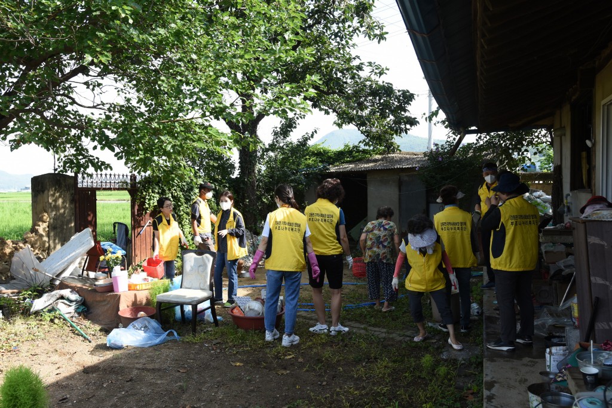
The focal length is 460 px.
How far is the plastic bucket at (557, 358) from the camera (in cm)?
348.0
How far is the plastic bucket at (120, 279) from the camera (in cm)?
652.7
